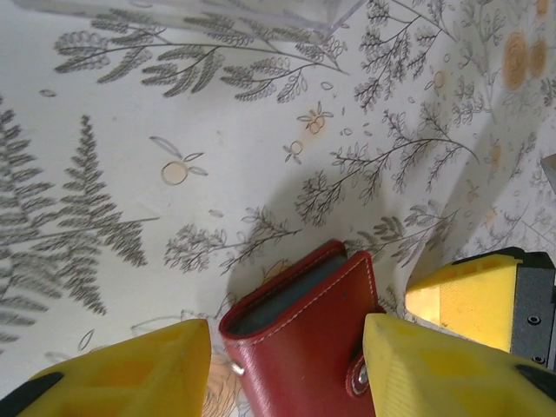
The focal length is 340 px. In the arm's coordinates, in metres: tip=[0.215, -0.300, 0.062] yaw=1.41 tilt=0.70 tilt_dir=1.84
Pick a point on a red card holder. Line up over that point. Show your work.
Red card holder: pixel (300, 364)
Where the gripper would land: (213, 282)
Offset right in the picture ~ 0.025 m
Offset up in the picture ~ -0.033 m
Picture right, in the arm's axes = (cos(yaw), sin(yaw)) = (cos(1.41), sin(1.41)) = (0.160, 0.987)
Picture up, in the arm's axes = (-sin(yaw), cos(yaw)) = (-0.987, 0.160)
Move = offset right * picture right + offset up * picture up = 0.025 * (0.160, 0.987) + (-0.033) * (-0.987, 0.160) = (0.037, 0.019) m
Target = tip + move = (0.215, -0.300) + (0.037, 0.019) = (0.252, -0.281) m
Length of the move = sqrt(0.037**2 + 0.019**2) = 0.042 m
Lined up before the move (within 0.02 m)? 0.042 >= 0.02, so no
